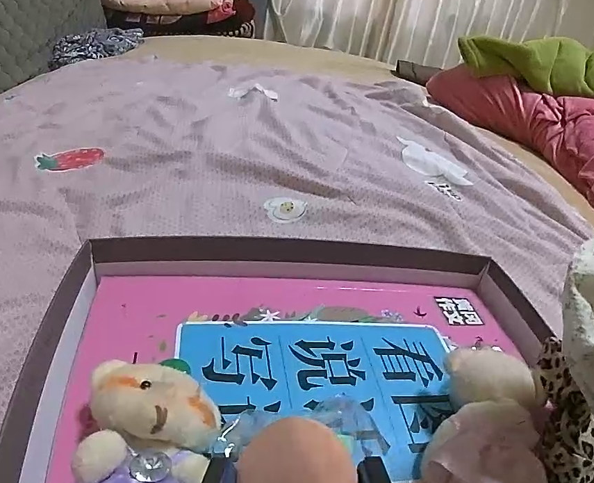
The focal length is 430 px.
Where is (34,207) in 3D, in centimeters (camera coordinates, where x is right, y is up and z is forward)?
(-22.6, 4.4, 32.5)

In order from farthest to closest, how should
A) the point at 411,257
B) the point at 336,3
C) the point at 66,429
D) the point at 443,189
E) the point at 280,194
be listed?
the point at 336,3, the point at 443,189, the point at 280,194, the point at 411,257, the point at 66,429

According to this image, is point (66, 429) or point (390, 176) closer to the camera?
point (66, 429)

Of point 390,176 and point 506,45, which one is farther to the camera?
point 506,45

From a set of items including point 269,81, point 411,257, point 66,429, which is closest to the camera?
point 66,429

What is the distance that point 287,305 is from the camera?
0.273 meters

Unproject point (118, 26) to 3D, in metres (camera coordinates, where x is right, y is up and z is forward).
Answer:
(-0.703, 0.938, 1.497)

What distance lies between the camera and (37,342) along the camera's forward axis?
0.179 metres

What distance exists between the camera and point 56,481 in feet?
0.464

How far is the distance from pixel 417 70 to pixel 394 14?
146.0 centimetres

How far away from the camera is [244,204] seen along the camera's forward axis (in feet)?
1.218

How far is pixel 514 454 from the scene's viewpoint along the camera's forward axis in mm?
149

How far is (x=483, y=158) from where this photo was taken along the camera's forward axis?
0.600m

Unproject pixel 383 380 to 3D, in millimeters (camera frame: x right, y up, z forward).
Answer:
(49, -76, 226)

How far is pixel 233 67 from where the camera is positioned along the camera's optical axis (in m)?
0.830

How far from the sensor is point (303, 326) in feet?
0.845

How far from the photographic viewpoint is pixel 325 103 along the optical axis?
711 millimetres

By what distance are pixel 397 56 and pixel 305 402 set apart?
2.829 meters

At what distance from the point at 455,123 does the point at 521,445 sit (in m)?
0.638

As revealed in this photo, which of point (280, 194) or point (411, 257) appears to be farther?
point (280, 194)

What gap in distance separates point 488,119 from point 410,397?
909 mm

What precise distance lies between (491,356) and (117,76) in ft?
2.469

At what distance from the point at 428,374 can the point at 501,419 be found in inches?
2.77
